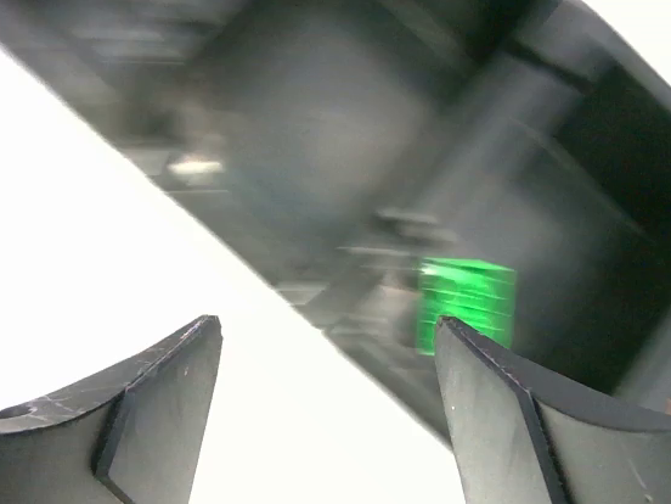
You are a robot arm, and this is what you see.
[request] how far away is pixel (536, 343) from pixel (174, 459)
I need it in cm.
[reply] 20.7 cm
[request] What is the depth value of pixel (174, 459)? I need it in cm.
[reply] 10.7 cm
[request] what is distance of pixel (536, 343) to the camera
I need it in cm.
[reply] 25.6 cm
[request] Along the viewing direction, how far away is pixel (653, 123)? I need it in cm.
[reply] 20.7 cm
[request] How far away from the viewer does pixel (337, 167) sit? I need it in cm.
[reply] 24.9 cm
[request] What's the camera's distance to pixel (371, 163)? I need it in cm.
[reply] 25.2 cm
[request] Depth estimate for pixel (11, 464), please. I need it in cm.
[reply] 5.3 cm
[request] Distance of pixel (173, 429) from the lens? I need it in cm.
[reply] 10.6 cm
